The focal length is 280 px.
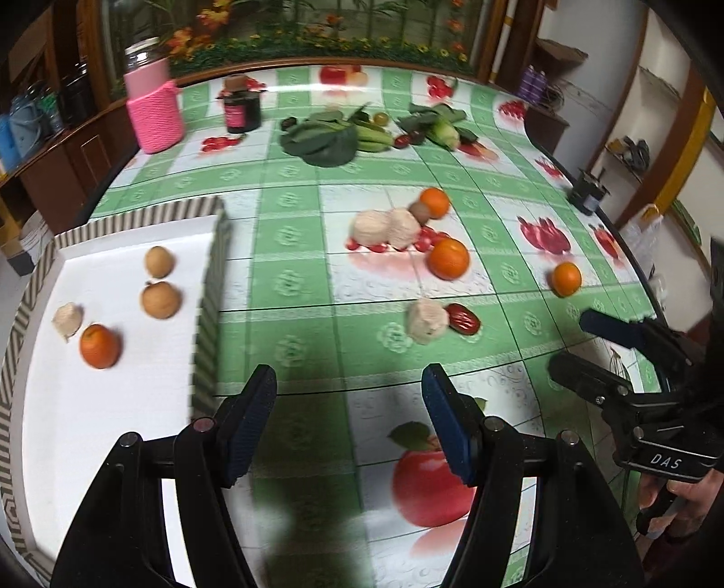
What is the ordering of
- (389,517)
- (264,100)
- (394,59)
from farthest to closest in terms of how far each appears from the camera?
(394,59), (264,100), (389,517)

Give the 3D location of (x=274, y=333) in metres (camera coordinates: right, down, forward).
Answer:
(-0.048, 0.024, 0.175)

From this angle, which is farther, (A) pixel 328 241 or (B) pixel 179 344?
(A) pixel 328 241

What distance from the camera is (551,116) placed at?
3.178 feet

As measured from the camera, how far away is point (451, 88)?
416mm

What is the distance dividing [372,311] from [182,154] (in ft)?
1.115

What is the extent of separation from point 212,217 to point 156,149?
25.5 centimetres

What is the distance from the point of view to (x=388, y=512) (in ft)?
0.387

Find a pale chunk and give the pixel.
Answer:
(67, 319)

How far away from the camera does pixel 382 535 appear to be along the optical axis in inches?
4.31

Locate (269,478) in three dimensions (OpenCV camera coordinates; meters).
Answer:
(-0.043, 0.099, 0.124)

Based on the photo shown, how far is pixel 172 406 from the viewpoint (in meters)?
0.136

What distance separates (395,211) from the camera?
215 millimetres

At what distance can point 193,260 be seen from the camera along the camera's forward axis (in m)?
0.197

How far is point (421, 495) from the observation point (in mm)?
124

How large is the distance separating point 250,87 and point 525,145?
0.563 m

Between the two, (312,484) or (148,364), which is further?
(148,364)

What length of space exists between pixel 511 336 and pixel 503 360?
0.93 inches
